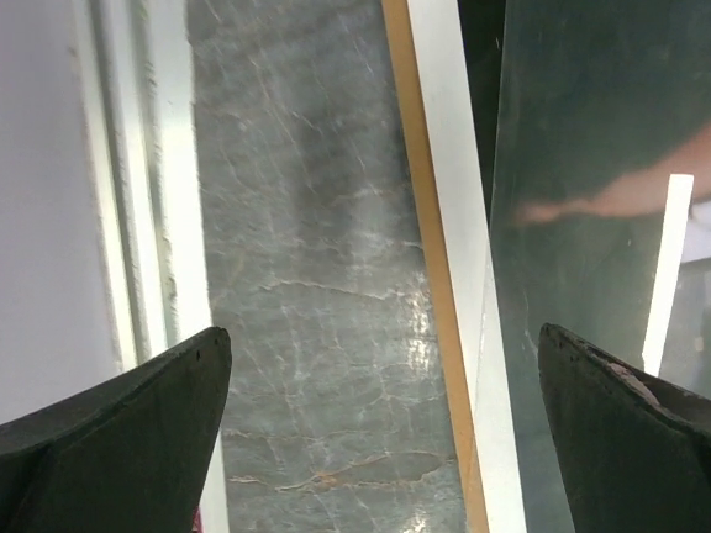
| the metal track at (141, 158) rearward offset from the surface at (590, 227) | 5.5 cm |
| the surface at (370, 486) rearward offset from the surface at (700, 310) | 5.9 cm |
| farther target (the surface at (105, 136), the surface at (326, 104)) | the surface at (105, 136) |
| the surface at (496, 180) depth estimate | 19.4 cm |
| range to the surface at (561, 3) | 17.1 cm |
